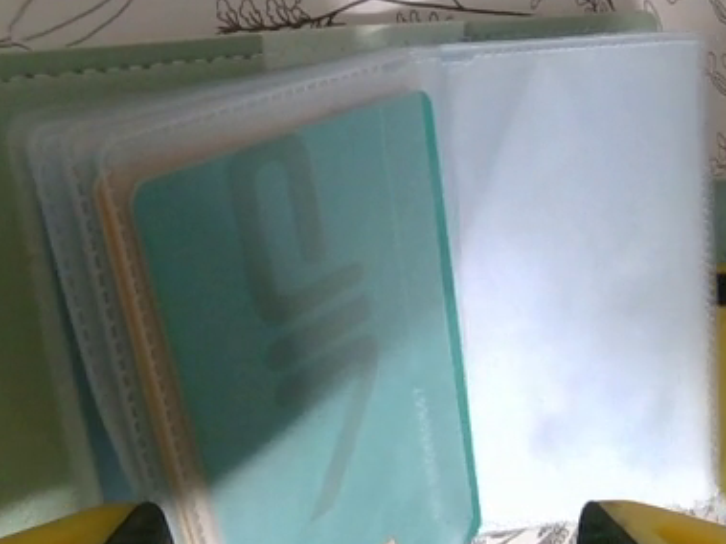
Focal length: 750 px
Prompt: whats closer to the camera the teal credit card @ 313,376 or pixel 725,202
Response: teal credit card @ 313,376

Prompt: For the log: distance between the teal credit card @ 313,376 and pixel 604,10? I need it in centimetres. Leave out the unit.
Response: 11.0

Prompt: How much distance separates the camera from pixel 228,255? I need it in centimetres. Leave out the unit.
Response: 9.5

